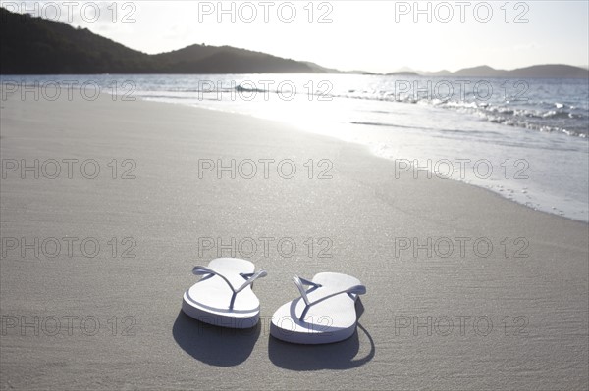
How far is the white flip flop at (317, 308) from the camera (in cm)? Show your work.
Endpoints: (271, 318), (358, 318)
Actual size ≈ 11.2 cm
Size in the image = 358 − 271 = 87 px
Focal length ≈ 520 px
Depth = focal length × actual size / size in the image = 520 × 11.2 / 87 = 66.9 cm
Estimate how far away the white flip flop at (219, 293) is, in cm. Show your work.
Endpoints: (181, 302), (259, 302)
Actual size ≈ 10.4 cm
Size in the image = 259 − 181 = 78 px
Depth = focal length × actual size / size in the image = 520 × 10.4 / 78 = 69.3 cm
